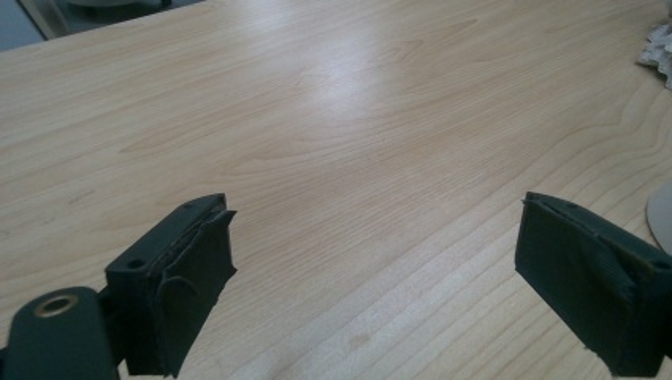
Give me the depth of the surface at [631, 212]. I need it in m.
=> 0.192 m.
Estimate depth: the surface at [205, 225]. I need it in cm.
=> 7.9 cm.
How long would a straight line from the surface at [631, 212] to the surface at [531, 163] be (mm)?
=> 57 mm.
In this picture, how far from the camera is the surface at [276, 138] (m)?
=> 0.229 m.
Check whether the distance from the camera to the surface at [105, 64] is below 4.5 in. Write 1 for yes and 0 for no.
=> 0
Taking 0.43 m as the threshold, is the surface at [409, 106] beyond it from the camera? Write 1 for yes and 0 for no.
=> 0
